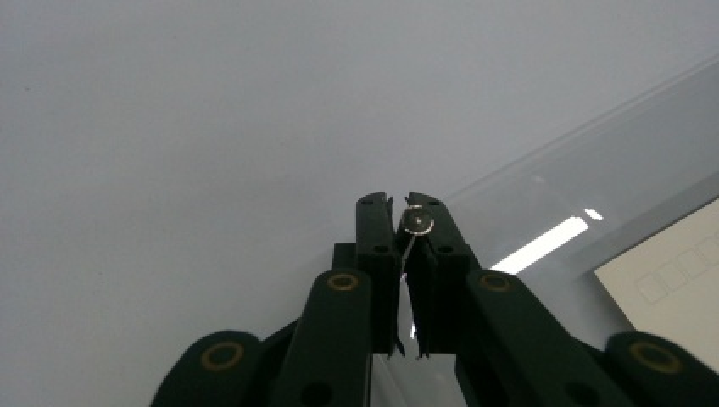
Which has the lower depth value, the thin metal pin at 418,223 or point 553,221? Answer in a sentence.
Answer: The thin metal pin at 418,223 is closest.
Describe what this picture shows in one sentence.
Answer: A dark gripper holds a small pin with a round, shiny head above a pale surface, with a clear sheet and part of a cream-coloured card with printed boxes on the right.
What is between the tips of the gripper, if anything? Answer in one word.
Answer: Pin
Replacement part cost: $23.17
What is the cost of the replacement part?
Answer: The replacement part costs $23.17.
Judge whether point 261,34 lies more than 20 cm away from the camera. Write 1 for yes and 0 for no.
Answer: 0
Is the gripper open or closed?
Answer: The gripper is nearly closed, with its tips close together.
